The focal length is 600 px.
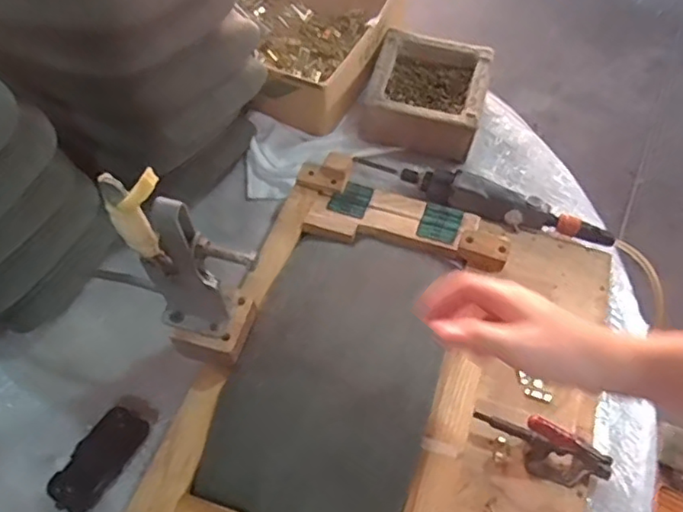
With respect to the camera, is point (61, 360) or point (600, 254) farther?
point (600, 254)

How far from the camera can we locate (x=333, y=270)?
0.703 m

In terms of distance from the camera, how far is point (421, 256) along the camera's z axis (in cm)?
71.1

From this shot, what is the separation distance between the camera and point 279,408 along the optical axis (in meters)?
0.609

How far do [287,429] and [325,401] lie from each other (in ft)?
0.156

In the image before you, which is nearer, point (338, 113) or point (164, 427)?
point (164, 427)

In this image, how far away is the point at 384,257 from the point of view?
0.714 m

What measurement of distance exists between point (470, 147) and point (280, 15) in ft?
1.325

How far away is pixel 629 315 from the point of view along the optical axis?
29.81 inches

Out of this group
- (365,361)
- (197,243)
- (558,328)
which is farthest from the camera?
(365,361)

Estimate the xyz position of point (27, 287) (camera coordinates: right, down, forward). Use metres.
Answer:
(-0.345, 0.035, 0.661)

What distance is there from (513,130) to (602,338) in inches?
21.70

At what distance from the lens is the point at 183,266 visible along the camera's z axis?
523 millimetres

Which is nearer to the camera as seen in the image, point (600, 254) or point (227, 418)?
point (227, 418)

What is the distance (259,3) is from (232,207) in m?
0.417

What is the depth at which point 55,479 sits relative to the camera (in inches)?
23.77

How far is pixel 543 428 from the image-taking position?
1.935 feet

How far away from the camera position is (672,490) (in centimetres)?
128.0

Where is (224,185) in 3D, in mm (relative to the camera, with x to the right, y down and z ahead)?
(-163, -98, 836)

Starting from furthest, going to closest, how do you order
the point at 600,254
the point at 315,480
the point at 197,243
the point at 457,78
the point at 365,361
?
the point at 457,78
the point at 600,254
the point at 365,361
the point at 315,480
the point at 197,243

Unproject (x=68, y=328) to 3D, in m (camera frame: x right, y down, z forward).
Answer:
(-0.327, 0.086, 0.721)

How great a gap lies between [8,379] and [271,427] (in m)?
0.322

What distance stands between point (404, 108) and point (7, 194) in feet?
1.650
